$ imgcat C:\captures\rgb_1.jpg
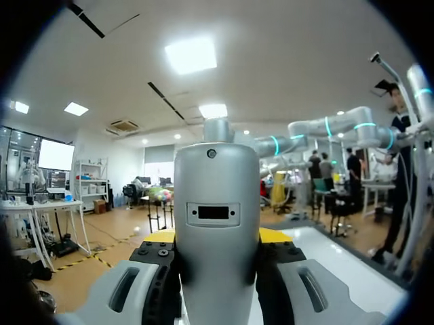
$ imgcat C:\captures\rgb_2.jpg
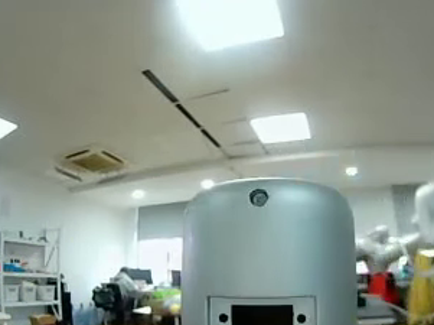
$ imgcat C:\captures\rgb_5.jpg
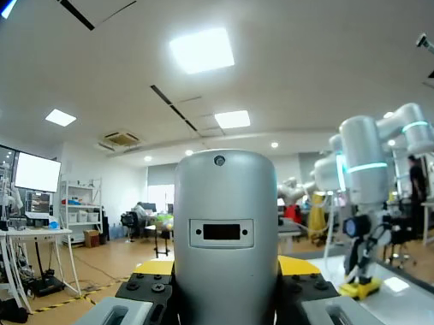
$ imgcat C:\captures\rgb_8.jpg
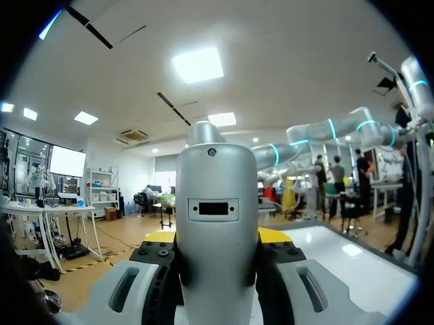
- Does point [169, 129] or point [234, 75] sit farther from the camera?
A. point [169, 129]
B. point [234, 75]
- A.
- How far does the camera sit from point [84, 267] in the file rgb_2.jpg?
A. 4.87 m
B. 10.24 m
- A.
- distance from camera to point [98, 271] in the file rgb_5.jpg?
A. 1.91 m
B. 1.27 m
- A.
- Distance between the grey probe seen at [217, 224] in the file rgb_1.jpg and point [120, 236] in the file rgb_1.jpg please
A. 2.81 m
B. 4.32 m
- A.
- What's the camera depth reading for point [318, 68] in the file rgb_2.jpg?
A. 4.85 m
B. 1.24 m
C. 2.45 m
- C.
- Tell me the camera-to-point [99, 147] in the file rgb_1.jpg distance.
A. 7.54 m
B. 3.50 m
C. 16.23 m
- B.
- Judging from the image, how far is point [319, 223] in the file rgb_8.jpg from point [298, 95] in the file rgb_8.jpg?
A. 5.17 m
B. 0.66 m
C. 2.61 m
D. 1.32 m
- C.
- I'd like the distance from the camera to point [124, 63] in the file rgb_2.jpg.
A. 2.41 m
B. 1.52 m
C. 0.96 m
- A.
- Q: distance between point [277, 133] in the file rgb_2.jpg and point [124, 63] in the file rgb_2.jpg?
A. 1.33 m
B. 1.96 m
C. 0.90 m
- B.
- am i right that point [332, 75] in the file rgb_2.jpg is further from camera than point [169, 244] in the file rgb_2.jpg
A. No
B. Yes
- A.
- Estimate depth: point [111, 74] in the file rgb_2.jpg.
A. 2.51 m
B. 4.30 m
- A.
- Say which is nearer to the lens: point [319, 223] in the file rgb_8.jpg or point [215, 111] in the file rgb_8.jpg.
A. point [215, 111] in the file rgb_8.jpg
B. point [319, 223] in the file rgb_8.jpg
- B.
